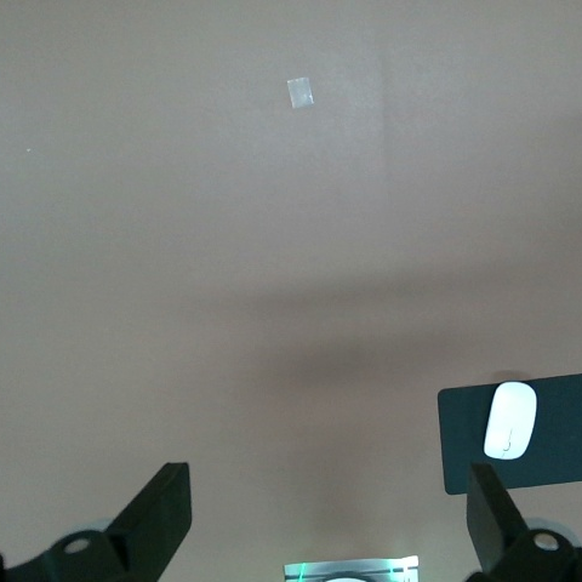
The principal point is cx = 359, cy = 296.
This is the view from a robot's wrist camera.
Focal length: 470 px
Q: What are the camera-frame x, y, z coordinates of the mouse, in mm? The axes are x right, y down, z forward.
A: 200, 164, 616
